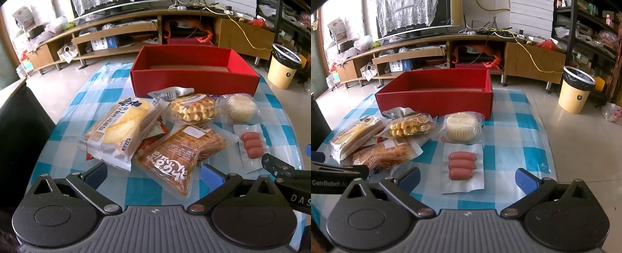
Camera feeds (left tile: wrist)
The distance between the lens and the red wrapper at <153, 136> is 22.0 centimeters.
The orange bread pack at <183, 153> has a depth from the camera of 17.3 centimeters.
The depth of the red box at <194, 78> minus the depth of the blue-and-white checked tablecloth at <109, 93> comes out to -7.4 centimeters.
